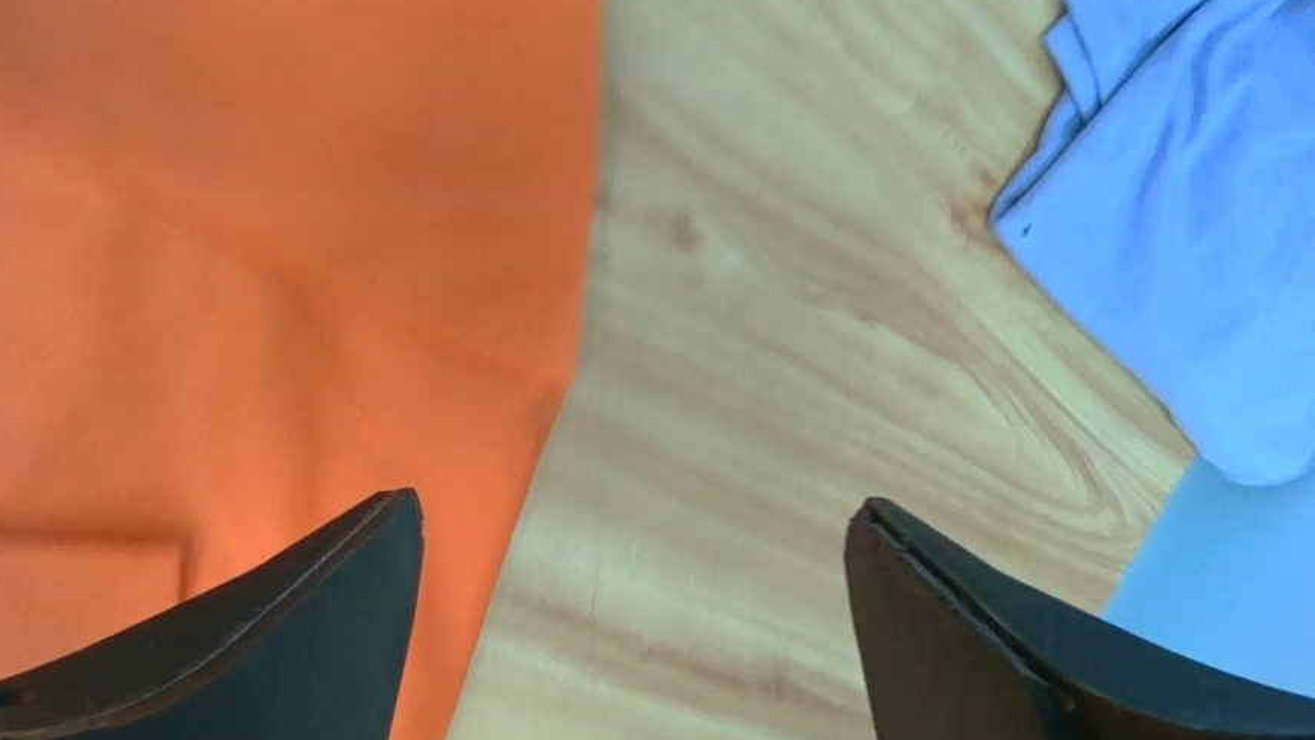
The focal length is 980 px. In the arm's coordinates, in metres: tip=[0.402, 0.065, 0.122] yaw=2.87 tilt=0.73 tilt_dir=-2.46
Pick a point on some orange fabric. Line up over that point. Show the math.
Orange fabric: pixel (138, 129)
Spot straight below the gripper: (434, 355)
Error right in the image ≈ -0.058 m
Error up in the image ≈ 0.055 m
Image right, in the arm's axes = (cos(yaw), sin(yaw)) = (cos(2.87), sin(2.87)) = (-0.963, 0.268)
Image up, in the arm's axes = (-sin(yaw), cos(yaw)) = (-0.268, -0.963)
Move = error right * image right + error up * image up = -0.058 * (-0.963, 0.268) + 0.055 * (-0.268, -0.963) = (0.041, -0.069) m
Goal = tip + move = (0.402, 0.065) + (0.041, -0.069) = (0.443, -0.004) m
Distance to move = sqrt(0.041^2 + (-0.069)^2) = 0.080 m
Already lined up (within 0.02 m)? 0.080 >= 0.02, so no
